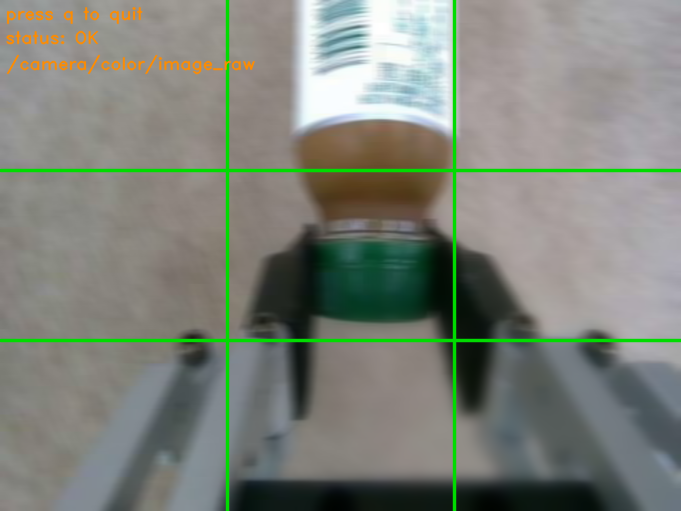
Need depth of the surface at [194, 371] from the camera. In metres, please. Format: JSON {"answer_m": 0.083}
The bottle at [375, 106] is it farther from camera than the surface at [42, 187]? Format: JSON {"answer": false}
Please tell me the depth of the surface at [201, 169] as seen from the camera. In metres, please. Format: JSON {"answer_m": 0.206}
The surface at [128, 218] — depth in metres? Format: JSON {"answer_m": 0.202}
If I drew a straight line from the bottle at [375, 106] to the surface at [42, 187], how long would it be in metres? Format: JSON {"answer_m": 0.210}
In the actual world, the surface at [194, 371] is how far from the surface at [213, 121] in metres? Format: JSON {"answer_m": 0.155}
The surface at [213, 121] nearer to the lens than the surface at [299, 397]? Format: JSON {"answer": false}
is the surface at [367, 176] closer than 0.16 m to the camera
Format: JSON {"answer": true}
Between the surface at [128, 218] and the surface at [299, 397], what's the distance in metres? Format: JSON {"answer_m": 0.161}
